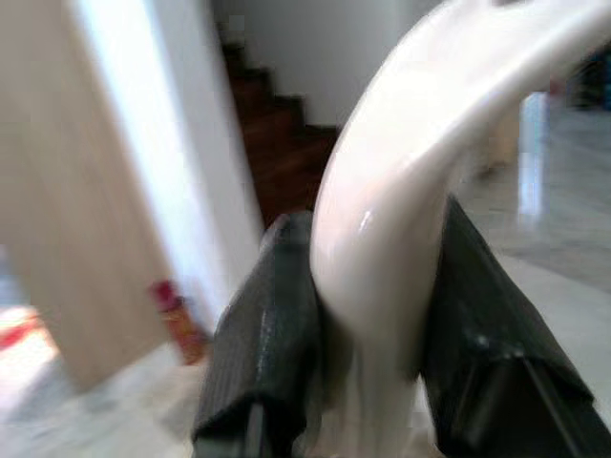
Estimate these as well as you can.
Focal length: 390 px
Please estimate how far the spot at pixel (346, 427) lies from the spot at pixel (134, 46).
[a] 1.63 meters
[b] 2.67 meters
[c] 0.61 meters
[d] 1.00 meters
[d]
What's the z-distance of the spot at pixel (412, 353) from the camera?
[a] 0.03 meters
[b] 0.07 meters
[b]
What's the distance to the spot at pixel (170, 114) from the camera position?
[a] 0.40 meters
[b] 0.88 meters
[b]
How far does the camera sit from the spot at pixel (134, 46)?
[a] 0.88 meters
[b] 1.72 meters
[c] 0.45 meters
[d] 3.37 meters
[a]
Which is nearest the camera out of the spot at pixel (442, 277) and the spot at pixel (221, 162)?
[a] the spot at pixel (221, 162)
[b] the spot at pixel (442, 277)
[b]
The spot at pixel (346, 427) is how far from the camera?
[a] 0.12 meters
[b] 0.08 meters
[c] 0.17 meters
[b]
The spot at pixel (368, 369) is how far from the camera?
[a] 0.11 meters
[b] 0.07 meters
[b]
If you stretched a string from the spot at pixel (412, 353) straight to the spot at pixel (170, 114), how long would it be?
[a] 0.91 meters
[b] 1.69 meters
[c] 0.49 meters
[a]
